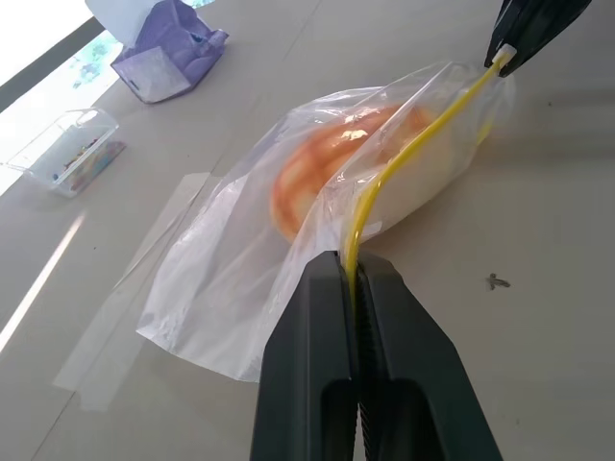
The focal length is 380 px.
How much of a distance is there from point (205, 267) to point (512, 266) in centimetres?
15.2

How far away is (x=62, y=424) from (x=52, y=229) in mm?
251

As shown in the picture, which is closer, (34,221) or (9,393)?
(9,393)

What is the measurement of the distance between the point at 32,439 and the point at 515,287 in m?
0.264

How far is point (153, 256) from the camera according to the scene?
0.271 metres

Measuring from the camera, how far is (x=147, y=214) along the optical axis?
317 mm

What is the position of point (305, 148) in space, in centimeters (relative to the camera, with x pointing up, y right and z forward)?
(4.8, -0.1, 21.1)

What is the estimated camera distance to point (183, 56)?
0.419 meters

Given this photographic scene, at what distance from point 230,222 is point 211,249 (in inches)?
0.74

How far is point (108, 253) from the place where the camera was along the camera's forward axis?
305 millimetres

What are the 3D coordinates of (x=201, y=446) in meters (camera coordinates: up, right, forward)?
(-0.091, -0.045, 0.159)

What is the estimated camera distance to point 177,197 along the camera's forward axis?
31.2cm

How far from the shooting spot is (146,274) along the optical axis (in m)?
0.261

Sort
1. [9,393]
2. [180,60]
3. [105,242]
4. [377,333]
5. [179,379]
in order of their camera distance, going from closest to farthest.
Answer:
[377,333] → [179,379] → [9,393] → [105,242] → [180,60]

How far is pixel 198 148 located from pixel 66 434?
0.246 metres

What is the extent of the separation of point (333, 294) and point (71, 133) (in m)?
0.486

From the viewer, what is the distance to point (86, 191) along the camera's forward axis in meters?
0.414

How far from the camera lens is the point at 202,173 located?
1.047ft

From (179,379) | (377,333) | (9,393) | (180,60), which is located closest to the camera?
(377,333)

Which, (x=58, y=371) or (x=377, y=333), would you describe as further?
(x=58, y=371)

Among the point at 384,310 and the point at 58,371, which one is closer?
the point at 384,310

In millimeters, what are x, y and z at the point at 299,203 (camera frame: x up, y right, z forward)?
(15, -4, 191)

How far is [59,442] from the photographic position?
202 millimetres
